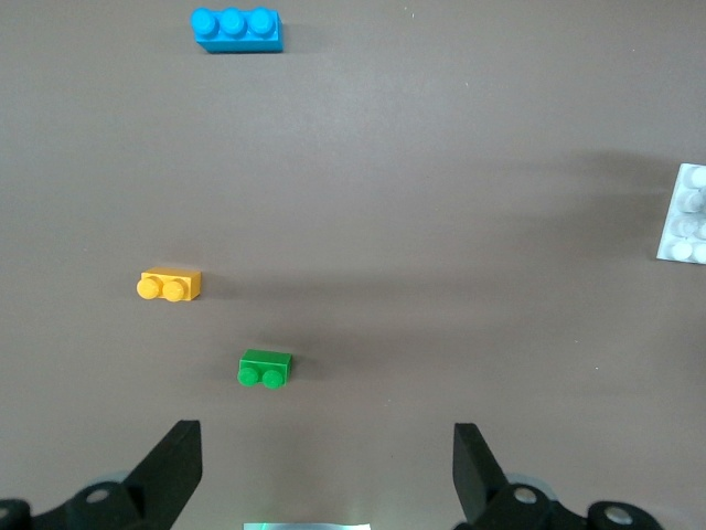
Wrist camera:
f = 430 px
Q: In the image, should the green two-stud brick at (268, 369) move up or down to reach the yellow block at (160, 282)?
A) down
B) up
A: B) up
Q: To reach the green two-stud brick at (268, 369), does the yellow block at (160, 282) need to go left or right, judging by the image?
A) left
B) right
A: B) right
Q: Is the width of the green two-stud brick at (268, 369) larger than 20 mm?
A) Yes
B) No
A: A) Yes
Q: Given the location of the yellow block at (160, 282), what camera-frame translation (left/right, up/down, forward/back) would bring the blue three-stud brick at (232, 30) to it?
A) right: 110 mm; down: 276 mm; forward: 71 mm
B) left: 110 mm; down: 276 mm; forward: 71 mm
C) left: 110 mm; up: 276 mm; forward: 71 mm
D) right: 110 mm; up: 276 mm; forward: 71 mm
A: B) left: 110 mm; down: 276 mm; forward: 71 mm
